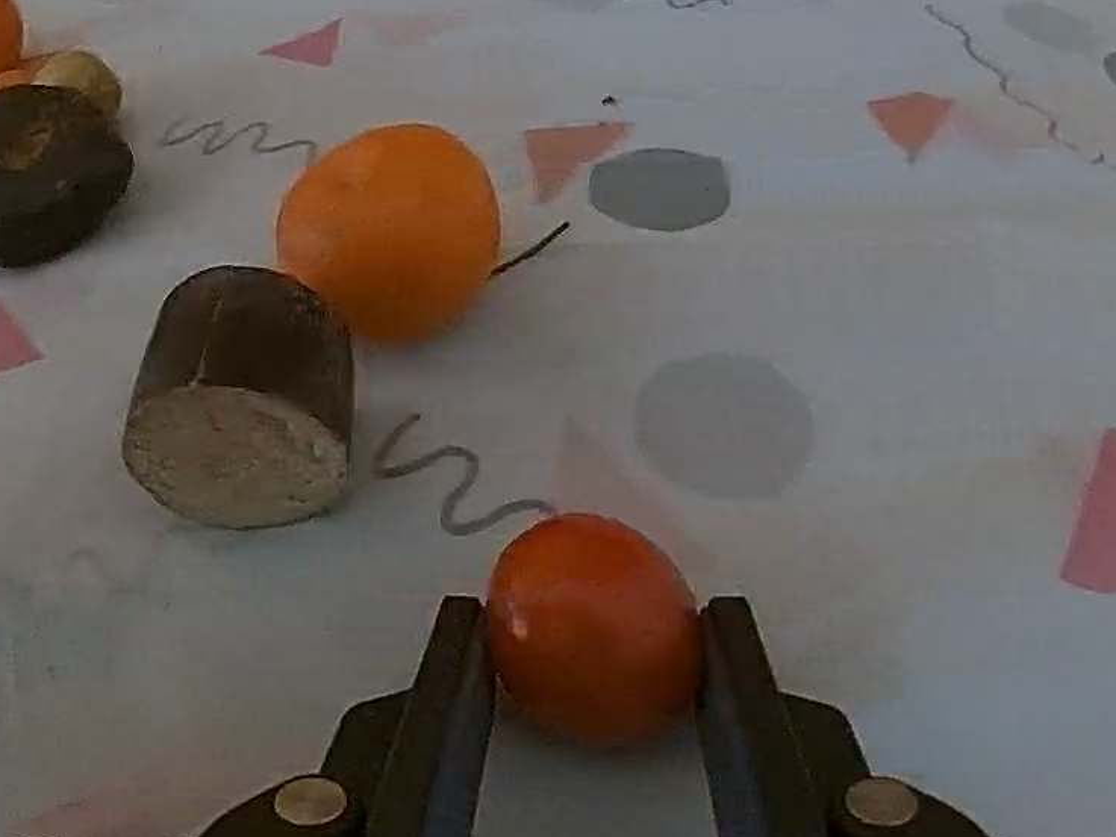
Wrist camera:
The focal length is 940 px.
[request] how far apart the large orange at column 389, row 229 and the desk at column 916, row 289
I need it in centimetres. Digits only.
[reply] 10
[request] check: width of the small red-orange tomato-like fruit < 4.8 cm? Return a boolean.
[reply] true
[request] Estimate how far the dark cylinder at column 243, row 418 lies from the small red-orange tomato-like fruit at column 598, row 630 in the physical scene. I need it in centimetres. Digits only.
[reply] 6
